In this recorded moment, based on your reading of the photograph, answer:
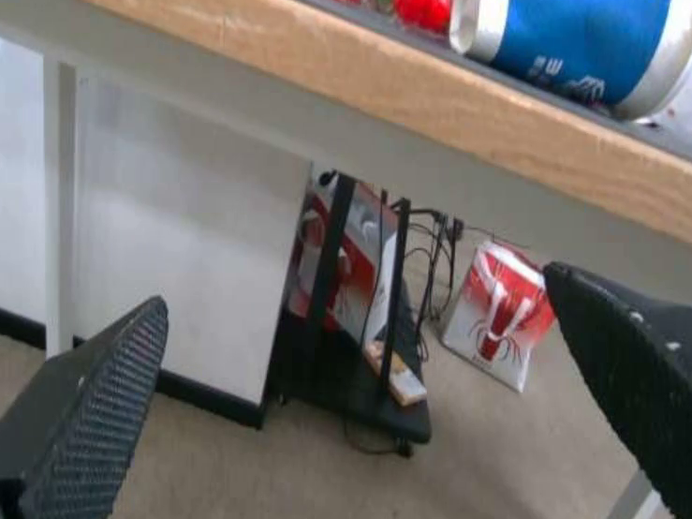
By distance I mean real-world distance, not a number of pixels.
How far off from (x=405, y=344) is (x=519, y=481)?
1.317 feet

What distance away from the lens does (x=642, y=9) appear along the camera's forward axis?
0.237 meters

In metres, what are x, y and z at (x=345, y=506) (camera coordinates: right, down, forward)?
(-0.003, 0.397, 0.978)

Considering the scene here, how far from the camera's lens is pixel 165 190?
2.863 feet

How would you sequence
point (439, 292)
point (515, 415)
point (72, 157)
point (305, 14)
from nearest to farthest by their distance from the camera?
point (305, 14), point (72, 157), point (515, 415), point (439, 292)

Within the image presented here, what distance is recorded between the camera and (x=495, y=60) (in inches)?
9.95

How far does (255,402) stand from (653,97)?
35.95 inches

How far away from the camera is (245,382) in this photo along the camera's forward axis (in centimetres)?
101.4

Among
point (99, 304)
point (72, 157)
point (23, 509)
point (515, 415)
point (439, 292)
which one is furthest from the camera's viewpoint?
point (439, 292)

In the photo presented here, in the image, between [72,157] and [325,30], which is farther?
[72,157]

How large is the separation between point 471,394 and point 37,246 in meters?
1.226

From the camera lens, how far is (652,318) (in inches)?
3.51

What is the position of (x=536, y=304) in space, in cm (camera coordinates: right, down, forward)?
(59.8, 10.9, 148.1)

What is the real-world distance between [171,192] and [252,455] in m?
0.457

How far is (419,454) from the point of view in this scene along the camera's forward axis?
3.871ft

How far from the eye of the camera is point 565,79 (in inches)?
10.10

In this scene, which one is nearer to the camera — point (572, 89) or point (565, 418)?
point (572, 89)

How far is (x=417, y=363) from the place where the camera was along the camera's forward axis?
1.328 metres

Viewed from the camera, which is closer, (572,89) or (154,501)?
(572,89)

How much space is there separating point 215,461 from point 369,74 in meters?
0.899

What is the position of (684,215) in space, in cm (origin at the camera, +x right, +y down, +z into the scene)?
(13.0, -1.3, 18.4)

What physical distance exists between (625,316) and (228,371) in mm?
983

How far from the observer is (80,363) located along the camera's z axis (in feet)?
0.278
